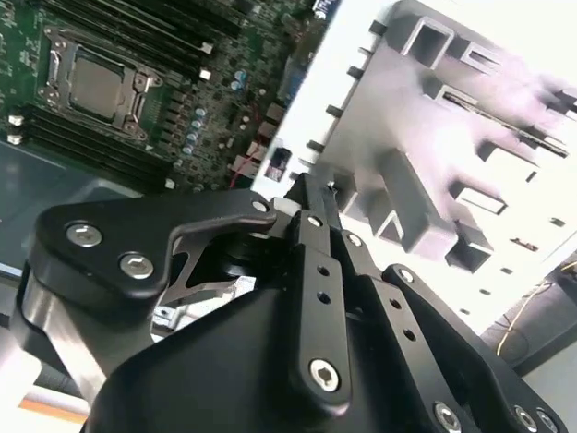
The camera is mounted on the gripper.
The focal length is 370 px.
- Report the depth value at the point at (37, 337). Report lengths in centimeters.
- Maybe 8.1 centimeters.
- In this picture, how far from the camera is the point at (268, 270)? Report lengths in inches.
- It's roughly 4.6 inches from the lens.
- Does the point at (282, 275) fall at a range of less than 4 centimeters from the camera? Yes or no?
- No
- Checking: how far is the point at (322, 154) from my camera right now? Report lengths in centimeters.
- 36.8 centimeters or so.
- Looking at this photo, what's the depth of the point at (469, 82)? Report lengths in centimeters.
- Estimated at 32.4 centimeters.
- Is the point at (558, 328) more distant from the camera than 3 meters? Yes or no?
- No
